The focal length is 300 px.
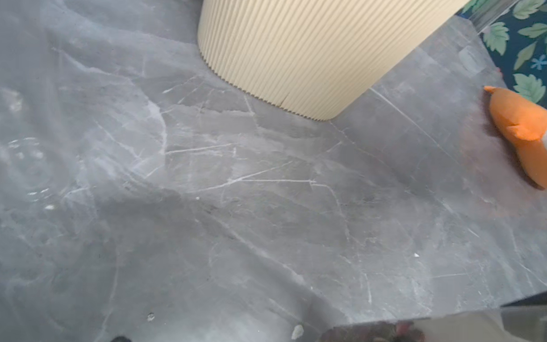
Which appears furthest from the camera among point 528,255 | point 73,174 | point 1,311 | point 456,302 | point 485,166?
point 485,166

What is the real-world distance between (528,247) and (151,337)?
0.52m

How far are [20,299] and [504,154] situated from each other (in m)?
0.67

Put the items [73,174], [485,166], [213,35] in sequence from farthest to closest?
[485,166], [213,35], [73,174]

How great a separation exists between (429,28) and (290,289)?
0.24m

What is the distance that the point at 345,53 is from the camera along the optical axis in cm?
28.3

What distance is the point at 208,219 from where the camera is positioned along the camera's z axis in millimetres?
254

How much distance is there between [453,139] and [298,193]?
1.047 feet

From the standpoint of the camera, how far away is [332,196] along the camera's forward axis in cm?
32.3

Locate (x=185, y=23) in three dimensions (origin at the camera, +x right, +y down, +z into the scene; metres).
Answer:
(-0.099, -0.154, 0.338)

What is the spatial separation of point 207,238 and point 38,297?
115 mm

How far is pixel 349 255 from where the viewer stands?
0.983 feet

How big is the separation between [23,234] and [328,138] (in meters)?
0.29

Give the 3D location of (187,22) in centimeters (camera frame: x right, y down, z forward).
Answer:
(-9.7, -15.6, 34.0)

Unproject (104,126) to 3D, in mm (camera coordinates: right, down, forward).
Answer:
(-142, -35, 250)

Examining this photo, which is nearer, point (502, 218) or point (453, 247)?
point (453, 247)

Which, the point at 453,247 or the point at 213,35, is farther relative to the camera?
the point at 453,247

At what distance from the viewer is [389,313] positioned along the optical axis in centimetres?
29.1

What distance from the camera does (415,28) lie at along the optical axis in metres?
0.25

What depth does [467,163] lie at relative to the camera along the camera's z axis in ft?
1.53

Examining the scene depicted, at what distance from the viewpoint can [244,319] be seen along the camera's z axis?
23.2cm

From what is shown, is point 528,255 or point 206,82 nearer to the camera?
point 206,82

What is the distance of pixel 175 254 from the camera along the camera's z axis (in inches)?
9.09
